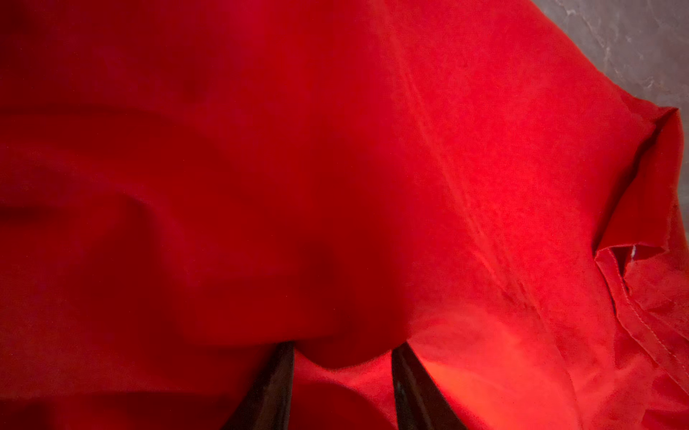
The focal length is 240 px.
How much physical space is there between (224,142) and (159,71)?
0.026 m

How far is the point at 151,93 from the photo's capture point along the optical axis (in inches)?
2.95

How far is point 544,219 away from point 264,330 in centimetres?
16.0

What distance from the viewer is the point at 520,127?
0.133 meters

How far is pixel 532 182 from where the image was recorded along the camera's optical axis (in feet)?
0.451

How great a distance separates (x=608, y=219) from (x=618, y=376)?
0.383 feet

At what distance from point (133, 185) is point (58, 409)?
6.1 centimetres

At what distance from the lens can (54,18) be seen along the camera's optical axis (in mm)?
64

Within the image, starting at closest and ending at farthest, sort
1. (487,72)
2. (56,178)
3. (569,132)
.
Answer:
(56,178), (487,72), (569,132)

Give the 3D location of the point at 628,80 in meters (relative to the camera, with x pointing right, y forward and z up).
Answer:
(0.219, 0.185, 0.095)

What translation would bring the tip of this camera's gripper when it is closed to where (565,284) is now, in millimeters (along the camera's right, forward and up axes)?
(140, 56, 10)

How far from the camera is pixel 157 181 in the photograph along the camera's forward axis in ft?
0.241

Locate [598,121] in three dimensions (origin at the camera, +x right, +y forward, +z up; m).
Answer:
(0.172, 0.162, 0.058)

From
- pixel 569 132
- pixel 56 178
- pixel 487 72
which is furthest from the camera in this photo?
pixel 569 132

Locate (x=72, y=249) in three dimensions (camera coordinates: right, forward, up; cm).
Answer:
(-7.6, 6.8, -1.0)

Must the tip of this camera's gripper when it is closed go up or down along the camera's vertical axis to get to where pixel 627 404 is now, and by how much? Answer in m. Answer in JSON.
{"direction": "down", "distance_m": 0.092}

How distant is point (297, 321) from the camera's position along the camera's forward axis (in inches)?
3.44

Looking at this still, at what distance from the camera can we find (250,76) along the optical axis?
8.2 centimetres

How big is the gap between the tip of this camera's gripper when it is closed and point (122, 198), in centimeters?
8.8

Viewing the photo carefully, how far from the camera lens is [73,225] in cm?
6.8

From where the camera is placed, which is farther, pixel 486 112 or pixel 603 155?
pixel 603 155

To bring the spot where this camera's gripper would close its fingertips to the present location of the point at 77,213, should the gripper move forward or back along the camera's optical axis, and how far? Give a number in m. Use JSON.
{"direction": "back", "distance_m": 0.025}

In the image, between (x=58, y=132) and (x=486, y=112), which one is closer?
(x=58, y=132)

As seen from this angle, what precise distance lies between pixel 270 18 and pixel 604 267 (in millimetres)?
248

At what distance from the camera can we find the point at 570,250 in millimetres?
152

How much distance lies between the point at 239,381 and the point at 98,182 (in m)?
0.072
